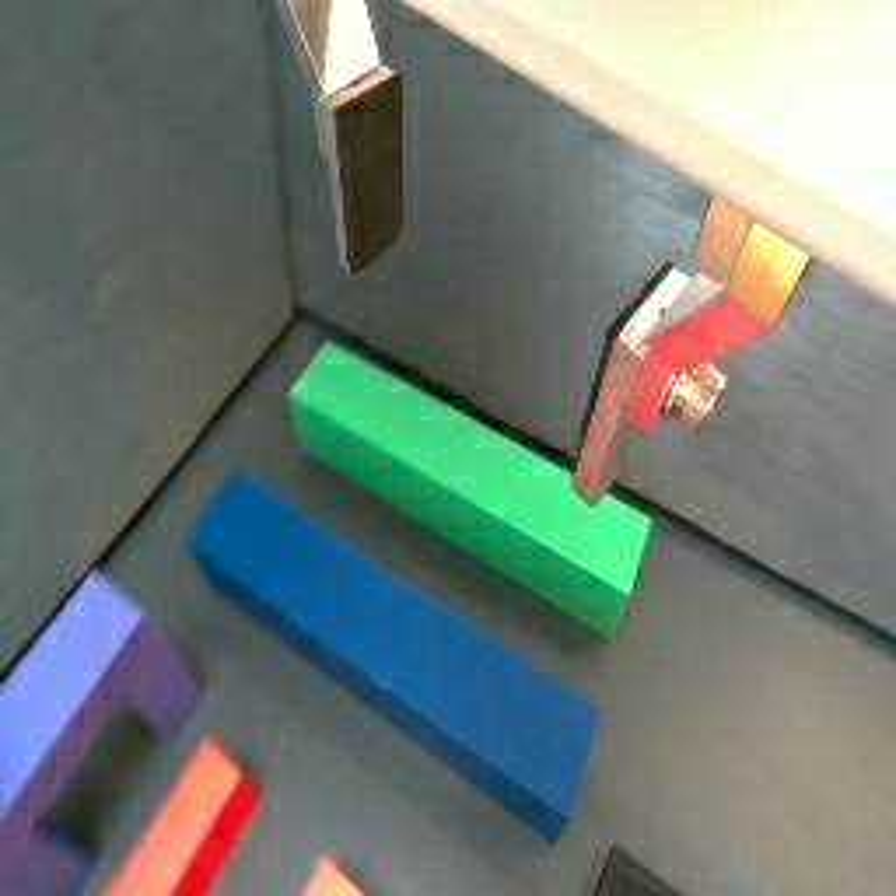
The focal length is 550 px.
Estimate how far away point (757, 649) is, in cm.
27.9
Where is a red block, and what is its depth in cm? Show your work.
Position in the image: (201, 820)
Endpoints: (155, 813), (225, 859)
Size in pixels = √((225 - 155)² + (859 - 813)²) = 84 px
True size ≈ 3.4 cm
Distance = focal length · true size / size in pixels = 550 · 3.4 / 84 = 22.3 cm
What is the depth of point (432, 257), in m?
0.35
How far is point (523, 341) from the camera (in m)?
0.33
